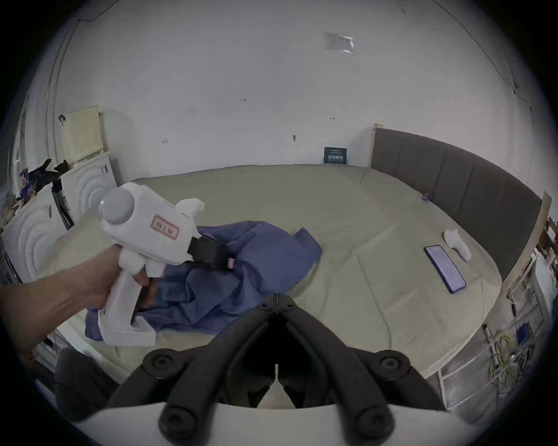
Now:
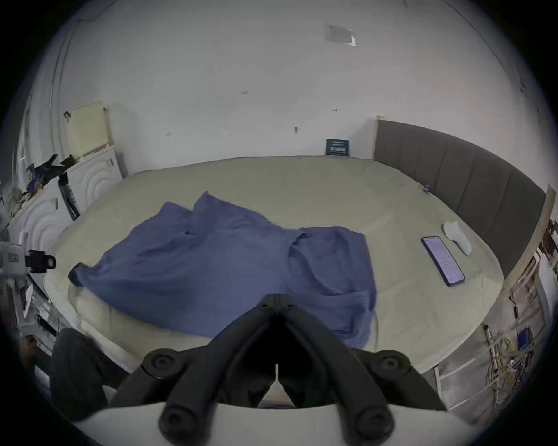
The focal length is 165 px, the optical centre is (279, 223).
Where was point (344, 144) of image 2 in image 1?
[342, 152]
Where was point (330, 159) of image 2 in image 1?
[329, 168]
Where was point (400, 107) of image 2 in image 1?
[396, 115]
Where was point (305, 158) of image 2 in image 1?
[303, 167]
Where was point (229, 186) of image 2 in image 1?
[229, 196]
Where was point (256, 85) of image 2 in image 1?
[254, 92]
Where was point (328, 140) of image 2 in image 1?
[326, 149]
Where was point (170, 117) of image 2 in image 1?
[167, 123]
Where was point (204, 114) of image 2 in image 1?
[201, 121]
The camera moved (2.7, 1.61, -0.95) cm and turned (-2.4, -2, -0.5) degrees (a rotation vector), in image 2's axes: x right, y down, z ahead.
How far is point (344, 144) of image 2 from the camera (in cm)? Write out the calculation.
In image 1: (342, 152)
Lens distortion: too large to triangulate
Depth ≈ 106.0 cm
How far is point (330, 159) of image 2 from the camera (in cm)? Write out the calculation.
In image 1: (329, 168)
Lens distortion: small
With the camera's turn undone = (329, 168) rotated by (2.4, 2, 0.5) degrees = (337, 160)
Shift in x = 337 − 330 = 7 px, too small to triangulate
Depth ≈ 96.2 cm
